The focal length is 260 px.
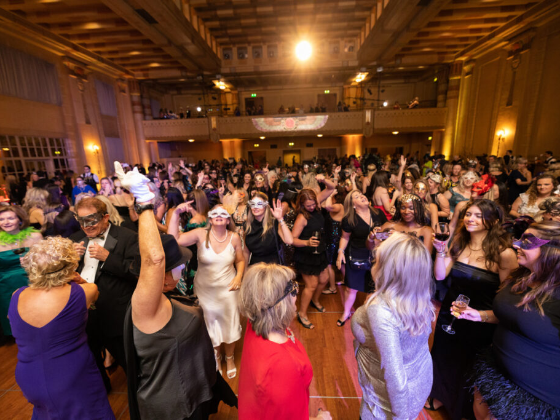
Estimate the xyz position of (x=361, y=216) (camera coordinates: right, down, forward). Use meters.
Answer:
(0.93, 0.07, 2.92)

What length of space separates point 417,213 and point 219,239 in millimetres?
1973

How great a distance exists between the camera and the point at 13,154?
9644 mm

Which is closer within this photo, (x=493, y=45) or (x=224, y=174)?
(x=224, y=174)

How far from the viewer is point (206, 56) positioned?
12789 mm

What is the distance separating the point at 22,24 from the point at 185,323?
44.0ft

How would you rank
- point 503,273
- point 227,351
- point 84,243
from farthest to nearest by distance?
point 227,351
point 84,243
point 503,273

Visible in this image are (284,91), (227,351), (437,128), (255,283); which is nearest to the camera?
(255,283)

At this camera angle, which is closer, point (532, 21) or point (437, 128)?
point (532, 21)

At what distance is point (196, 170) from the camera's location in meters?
12.6

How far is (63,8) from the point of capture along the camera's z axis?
8.98m

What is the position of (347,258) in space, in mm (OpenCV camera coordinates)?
(813, 589, 3087)

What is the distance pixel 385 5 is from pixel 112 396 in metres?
12.7

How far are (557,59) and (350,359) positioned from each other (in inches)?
523

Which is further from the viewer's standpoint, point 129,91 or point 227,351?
point 129,91

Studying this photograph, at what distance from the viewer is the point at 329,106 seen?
67.4 ft

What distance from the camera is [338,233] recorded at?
3877 millimetres

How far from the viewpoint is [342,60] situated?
1506 centimetres

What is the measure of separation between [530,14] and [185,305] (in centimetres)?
1511

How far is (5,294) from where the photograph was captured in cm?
284

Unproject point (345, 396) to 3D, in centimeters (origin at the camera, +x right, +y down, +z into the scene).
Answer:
(61, 173, 237)

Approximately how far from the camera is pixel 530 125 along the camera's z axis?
34.2ft

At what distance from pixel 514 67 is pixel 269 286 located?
15.6 metres
